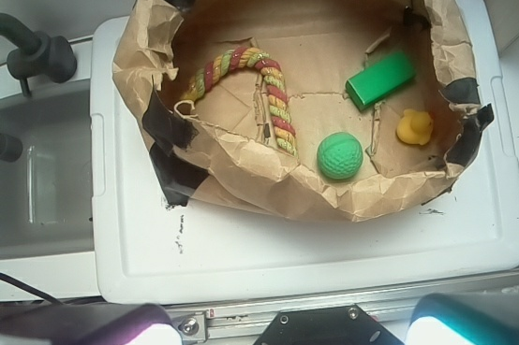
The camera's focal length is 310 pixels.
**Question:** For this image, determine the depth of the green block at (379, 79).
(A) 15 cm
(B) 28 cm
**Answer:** B

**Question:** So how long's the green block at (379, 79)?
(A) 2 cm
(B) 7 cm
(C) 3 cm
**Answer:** B

